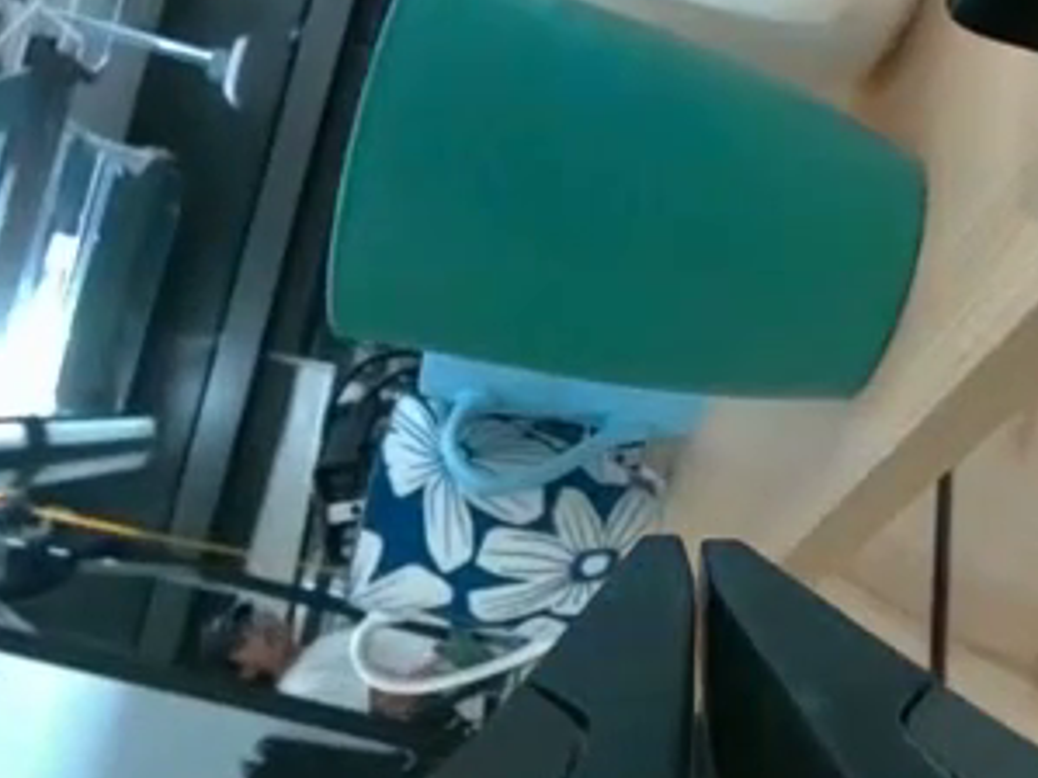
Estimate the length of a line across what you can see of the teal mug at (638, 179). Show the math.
Physical size ≈ 6.9 cm
Opposite edges: (588, 380), (673, 40)
Size in pixels = √((673 - 588)² + (380 - 40)²) = 350 px
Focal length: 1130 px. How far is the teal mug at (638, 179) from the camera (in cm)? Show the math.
Depth = focal length · physical size / size in pixels = 1130 · 6.9 / 350 = 22.3 cm
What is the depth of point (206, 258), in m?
3.494
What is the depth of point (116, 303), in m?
3.374
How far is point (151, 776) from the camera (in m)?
2.164
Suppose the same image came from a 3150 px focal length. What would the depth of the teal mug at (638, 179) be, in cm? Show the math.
Depth = focal length · physical size / size in pixels = 3150 · 6.9 / 350 = 62.1 cm
